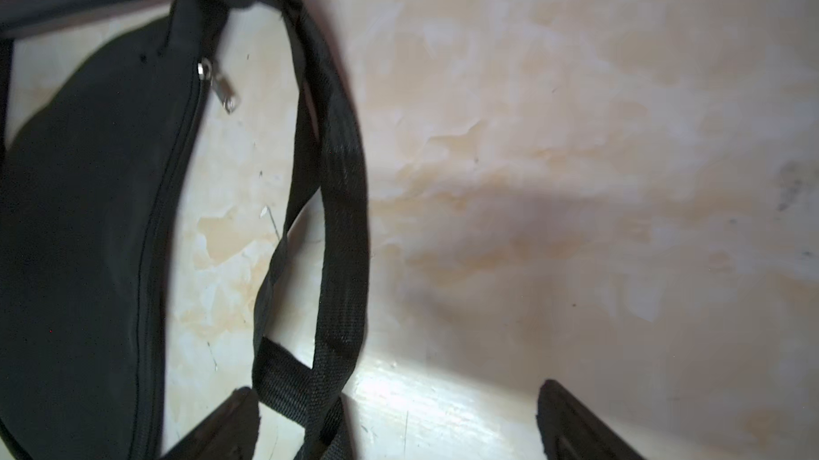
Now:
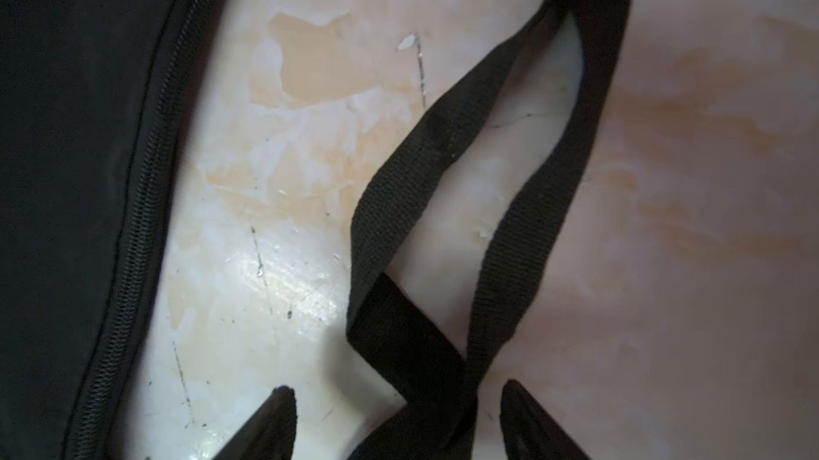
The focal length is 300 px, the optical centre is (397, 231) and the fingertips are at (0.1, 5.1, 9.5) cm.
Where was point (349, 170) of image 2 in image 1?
[250, 291]
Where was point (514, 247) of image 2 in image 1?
[339, 309]
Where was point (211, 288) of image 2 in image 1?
[192, 388]
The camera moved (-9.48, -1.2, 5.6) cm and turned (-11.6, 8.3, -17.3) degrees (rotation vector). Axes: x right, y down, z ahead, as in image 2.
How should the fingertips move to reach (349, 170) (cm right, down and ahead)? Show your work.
Same point in image 1: (250, 291)
Lens distortion: small
With the camera's turn undone = (250, 291) rotated by (11.6, -8.3, 17.3) degrees = (190, 176)
Parallax in x = 190 - 349 = -159 px
Pixels from centre = 190 - 397 = -207 px
Depth = (focal length * move right - pixels from centre * move ahead) / parallax = (300 * (-9.48) - (-207) * 5.6) / (-159) = (-2844 - (-1159.2)) / (-159) = -1684.8 / (-159) = 10.6 cm
Right of the camera: about -1.7 cm
Down from the camera: about -2.0 cm
Offset = (right, down, depth) - fingertips = (-1.7, -2.0, 10.6) - (0.1, 5.1, 9.5) = (-1.8, -7.1, 1.1) cm
Is that point where the fingertips would close? no
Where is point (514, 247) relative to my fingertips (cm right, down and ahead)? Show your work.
Same point in image 1: (339, 309)
Lens distortion: small
With the camera's turn undone = (339, 309) rotated by (11.6, -8.3, 17.3) degrees = (283, 222)
Parallax in x = 283 - 514 = -231 px
Pixels from centre = 283 - 397 = -114 px
Depth = (focal length * move right - pixels from centre * move ahead) / parallax = (300 * (-9.48) - (-114) * 5.6) / (-231) = (-2844 - (-638.4)) / (-231) = -2205.6 / (-231) = 9.5 cm
Right of the camera = (x - centre x) * depth / focal length = (514 - 397) * 9.5 / 300 = 3.7 cm
Down from the camera = (y - centre y) * depth / focal length = (247 - 231) * 9.5 / 300 = 0.5 cm
Offset = (right, down, depth) - fingertips = (3.7, 0.5, 9.5) - (0.1, 5.1, 9.5) = (3.6, -4.6, 0.0) cm
Is that point where the fingertips would close? no
